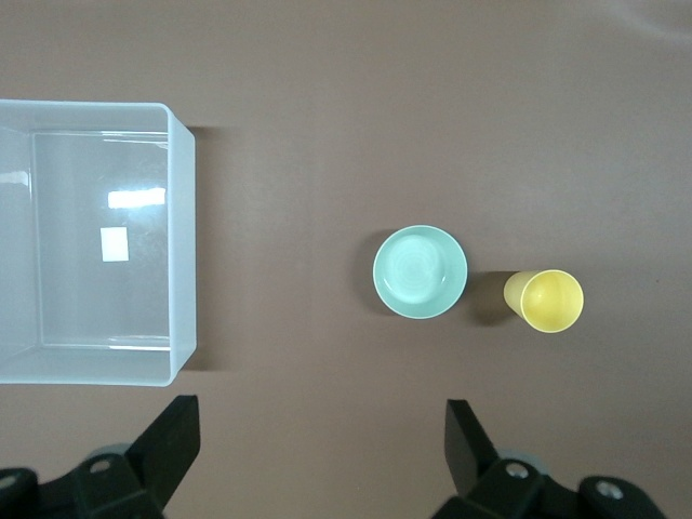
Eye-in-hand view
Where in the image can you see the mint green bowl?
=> (421, 270)
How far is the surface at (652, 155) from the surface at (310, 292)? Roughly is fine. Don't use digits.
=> Five hundred seven millimetres.
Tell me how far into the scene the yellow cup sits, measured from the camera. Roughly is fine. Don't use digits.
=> Five hundred twenty-three millimetres.
